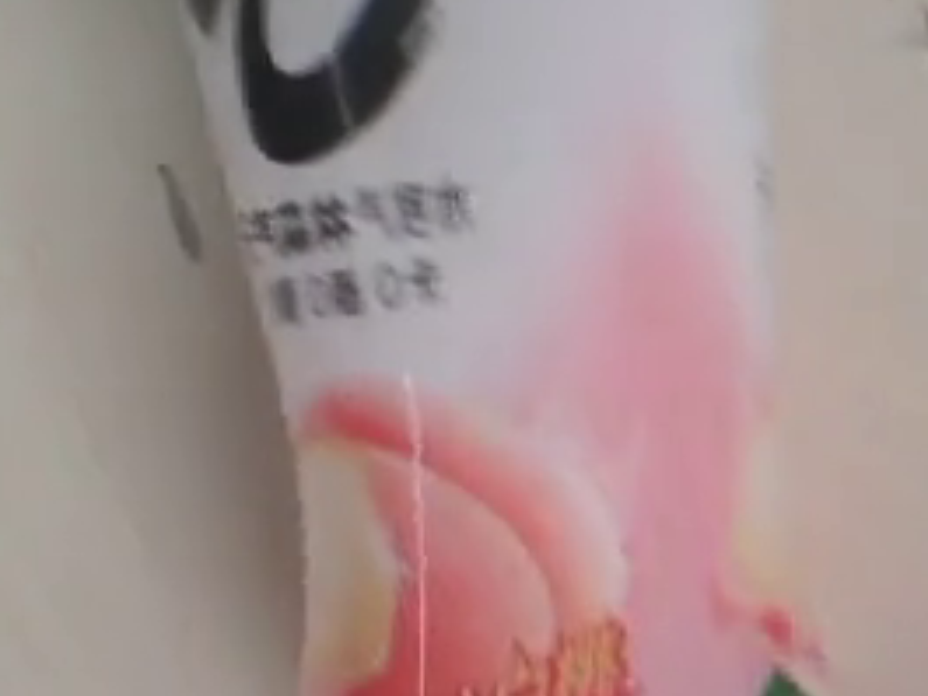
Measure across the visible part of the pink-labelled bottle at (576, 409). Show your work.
Physical span: about 5.2 cm
Edge pixels: (293, 446), (762, 386)
Apparent span = sqrt((762 - 293)^2 + (446 - 386)^2) = 473 px
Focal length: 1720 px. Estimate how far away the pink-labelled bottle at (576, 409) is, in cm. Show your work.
Distance = focal length * physical span / apparent span = 1720 * 5.2 / 473 = 18.9 cm
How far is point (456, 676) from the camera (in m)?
0.179
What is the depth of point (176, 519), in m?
0.243
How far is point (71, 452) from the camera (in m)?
0.243
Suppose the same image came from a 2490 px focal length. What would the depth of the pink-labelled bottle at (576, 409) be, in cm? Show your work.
Distance = focal length * physical span / apparent span = 2490 * 5.2 / 473 = 27.4 cm
